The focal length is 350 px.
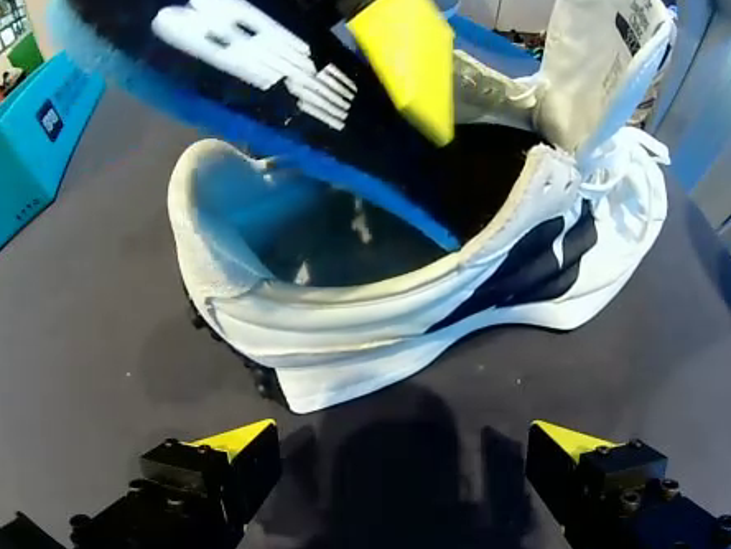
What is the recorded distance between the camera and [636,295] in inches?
7.16

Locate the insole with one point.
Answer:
(236,63)

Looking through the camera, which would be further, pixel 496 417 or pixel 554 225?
pixel 496 417

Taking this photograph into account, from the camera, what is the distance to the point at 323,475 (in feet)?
0.489

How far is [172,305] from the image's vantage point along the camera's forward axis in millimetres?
205

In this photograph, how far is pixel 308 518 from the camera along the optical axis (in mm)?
138

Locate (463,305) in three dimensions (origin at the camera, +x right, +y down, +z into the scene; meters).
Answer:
(0.036, 0.011, 0.123)

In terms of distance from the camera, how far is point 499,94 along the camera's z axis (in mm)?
126

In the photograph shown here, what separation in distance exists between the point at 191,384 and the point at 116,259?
14.0 centimetres

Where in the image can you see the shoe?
(427, 261)

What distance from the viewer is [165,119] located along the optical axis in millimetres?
337

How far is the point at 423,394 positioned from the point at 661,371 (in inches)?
6.13

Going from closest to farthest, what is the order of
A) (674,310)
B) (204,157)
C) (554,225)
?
(204,157) → (554,225) → (674,310)

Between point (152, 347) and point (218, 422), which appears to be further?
point (152, 347)

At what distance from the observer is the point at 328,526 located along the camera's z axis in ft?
0.444

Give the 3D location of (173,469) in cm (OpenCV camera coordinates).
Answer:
(-4.5, 4.2, 6.1)

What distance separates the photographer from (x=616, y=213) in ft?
0.476

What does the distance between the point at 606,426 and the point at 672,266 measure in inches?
5.76

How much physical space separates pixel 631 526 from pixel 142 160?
0.421 m
